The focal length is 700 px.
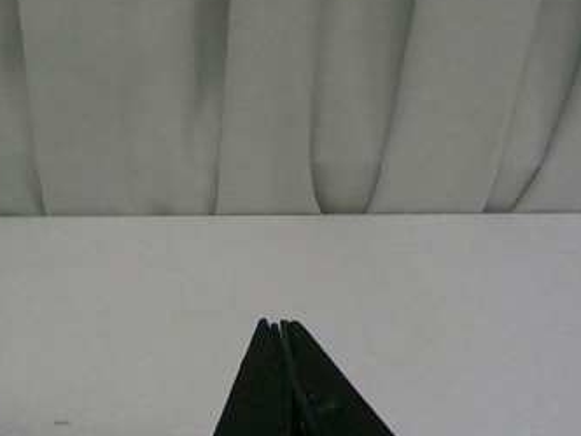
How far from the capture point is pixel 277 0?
0.452 m

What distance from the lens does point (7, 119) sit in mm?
513

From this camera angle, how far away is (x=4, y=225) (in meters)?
0.558

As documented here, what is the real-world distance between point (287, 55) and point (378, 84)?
0.080 meters

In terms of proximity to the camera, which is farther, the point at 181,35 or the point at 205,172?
the point at 205,172

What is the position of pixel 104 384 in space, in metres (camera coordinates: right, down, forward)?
(-0.117, 0.104, 0.431)

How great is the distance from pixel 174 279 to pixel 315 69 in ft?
0.612

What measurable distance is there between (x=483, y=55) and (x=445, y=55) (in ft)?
0.086

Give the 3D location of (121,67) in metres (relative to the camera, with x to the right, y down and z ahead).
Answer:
(-0.120, -0.107, 0.479)

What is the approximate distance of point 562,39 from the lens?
0.518 metres

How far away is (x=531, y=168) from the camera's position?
595 millimetres

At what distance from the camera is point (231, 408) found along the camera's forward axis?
80 millimetres

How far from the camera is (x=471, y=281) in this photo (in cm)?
54.7

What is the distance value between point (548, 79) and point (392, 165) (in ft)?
0.420

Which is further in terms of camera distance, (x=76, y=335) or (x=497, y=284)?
(x=497, y=284)

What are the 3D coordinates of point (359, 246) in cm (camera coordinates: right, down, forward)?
(5.3, 2.2, 57.3)

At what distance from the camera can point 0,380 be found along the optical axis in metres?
0.425

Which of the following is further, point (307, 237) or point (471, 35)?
point (307, 237)

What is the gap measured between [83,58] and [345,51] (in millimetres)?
186

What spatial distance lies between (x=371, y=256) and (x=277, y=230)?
79mm

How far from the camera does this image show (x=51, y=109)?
49.3 centimetres
